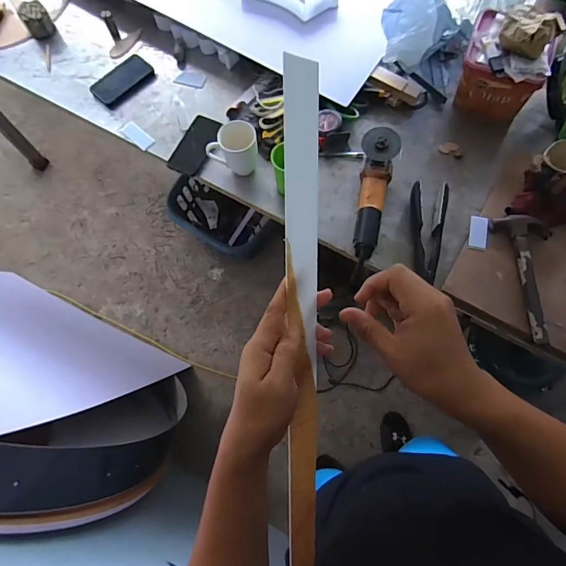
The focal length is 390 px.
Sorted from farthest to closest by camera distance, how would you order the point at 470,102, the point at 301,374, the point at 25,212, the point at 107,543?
the point at 25,212 > the point at 470,102 > the point at 107,543 > the point at 301,374

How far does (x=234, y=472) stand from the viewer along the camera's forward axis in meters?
0.35

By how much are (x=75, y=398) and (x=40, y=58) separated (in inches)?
36.06

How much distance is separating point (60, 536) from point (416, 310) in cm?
95.6

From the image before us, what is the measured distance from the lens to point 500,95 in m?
0.94

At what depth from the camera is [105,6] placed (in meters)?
1.20

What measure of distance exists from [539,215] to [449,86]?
1.347 ft

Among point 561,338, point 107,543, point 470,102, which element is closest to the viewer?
point 561,338

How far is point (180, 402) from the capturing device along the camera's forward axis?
133.7 centimetres

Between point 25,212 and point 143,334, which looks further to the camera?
point 25,212

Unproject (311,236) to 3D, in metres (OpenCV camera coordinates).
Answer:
(0.030, -0.042, 0.381)

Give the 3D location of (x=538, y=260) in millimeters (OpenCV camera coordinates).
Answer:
(569, -45, 843)

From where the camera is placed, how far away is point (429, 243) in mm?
882

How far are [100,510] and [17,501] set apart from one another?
0.23m

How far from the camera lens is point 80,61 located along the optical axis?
1.13 m

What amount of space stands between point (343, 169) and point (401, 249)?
9.65 inches

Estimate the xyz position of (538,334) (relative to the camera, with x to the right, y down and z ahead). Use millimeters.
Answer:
(527, 109, 764)

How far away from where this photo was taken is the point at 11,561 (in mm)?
738

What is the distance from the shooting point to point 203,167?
0.99 m

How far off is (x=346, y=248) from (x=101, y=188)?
1.42 metres

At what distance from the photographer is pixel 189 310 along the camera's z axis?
1.63 meters

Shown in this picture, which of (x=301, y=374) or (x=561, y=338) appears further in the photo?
(x=561, y=338)

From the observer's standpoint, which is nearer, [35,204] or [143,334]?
[143,334]
